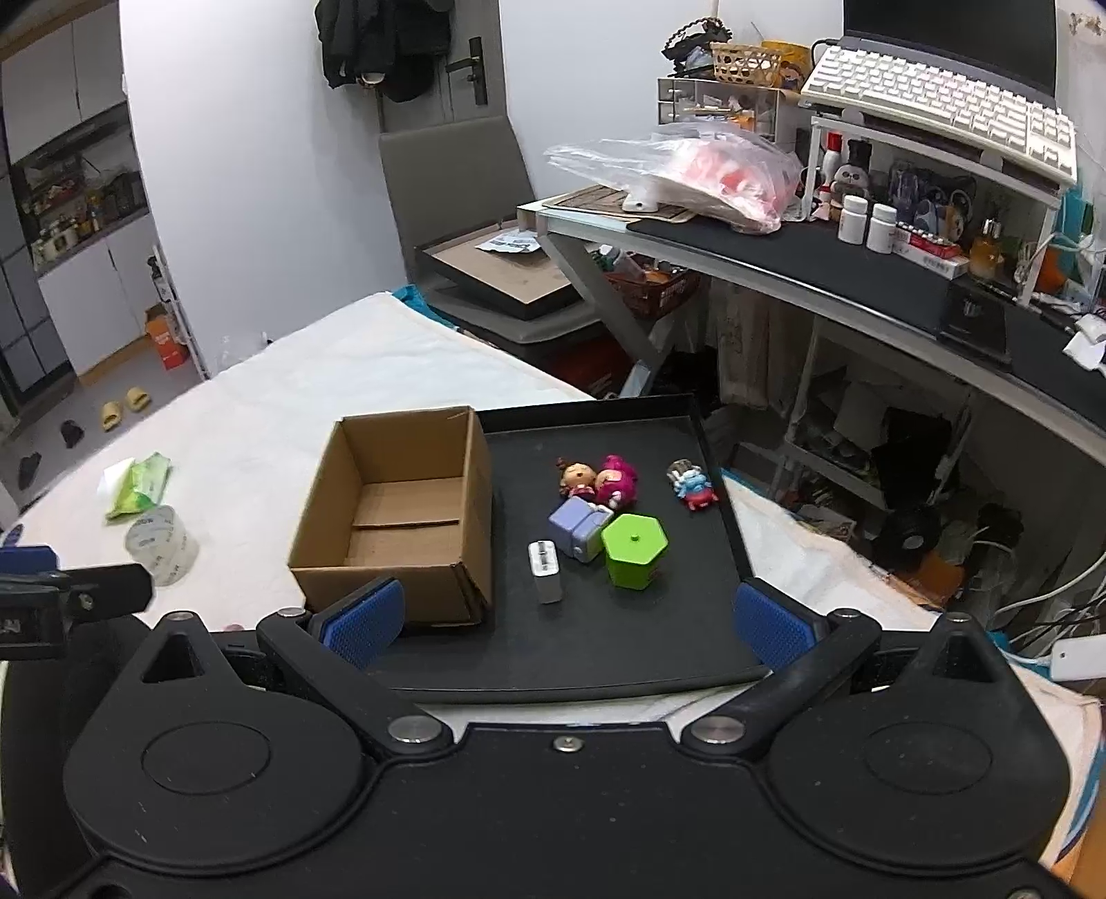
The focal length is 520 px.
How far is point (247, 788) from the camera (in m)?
0.039
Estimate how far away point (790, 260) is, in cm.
45.0
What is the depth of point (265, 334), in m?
1.608
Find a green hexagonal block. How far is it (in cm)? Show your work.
Pixel: (635, 541)
Edge pixels: (627, 588), (638, 515)
Size in pixels = sqrt((638 - 627)^2 + (588 - 515)^2) = 74 px
Real size ≈ 6.5 cm
Depth = focal length * real size / size in pixels = 520 * 6.5 / 74 = 45.7 cm
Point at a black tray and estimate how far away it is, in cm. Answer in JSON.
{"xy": [608, 641], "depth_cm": 41.6}
